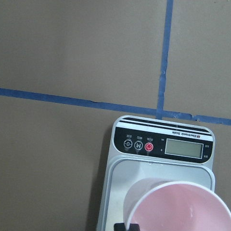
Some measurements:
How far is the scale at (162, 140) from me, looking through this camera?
~31.1 cm.
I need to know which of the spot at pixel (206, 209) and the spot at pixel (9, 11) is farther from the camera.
The spot at pixel (9, 11).
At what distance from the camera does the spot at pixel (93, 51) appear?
~32.3 cm.
